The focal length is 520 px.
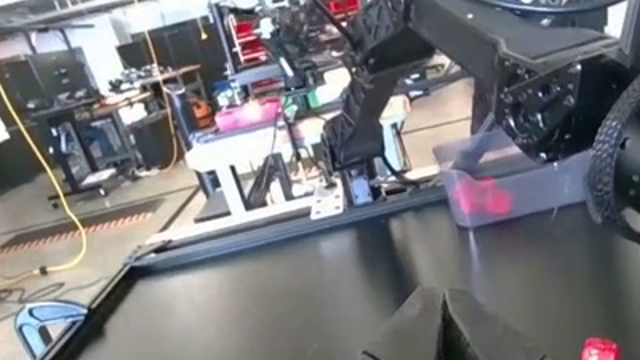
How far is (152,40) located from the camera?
183.59 inches

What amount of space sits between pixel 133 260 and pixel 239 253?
17.2cm

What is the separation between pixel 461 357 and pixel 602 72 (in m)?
0.20

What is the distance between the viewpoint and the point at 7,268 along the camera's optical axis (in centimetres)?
379.1

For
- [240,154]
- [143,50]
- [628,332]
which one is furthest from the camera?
[143,50]

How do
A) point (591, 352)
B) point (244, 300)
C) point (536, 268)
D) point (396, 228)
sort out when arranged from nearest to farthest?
point (591, 352) < point (536, 268) < point (244, 300) < point (396, 228)

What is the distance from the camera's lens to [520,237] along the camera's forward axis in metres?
0.56

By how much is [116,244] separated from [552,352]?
3.57m

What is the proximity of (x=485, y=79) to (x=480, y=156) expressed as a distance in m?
0.42

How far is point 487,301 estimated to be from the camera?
46.6 cm

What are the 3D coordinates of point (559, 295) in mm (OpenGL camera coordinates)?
(217, -104, -439)

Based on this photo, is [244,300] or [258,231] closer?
[244,300]

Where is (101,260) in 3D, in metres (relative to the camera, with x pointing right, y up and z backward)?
(-1.341, -0.509, -3.417)

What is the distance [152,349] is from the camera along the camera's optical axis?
0.57 meters

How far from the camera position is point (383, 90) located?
0.56 metres

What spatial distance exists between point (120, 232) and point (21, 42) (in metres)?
2.03

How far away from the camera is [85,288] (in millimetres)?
3051

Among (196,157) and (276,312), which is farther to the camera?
(196,157)

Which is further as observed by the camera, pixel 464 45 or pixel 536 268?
pixel 536 268

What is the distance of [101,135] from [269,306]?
4738 millimetres

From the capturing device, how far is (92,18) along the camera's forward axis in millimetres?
4653

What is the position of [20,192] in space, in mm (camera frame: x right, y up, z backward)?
(-2650, -136, -5061)

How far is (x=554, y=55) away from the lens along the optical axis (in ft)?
0.93
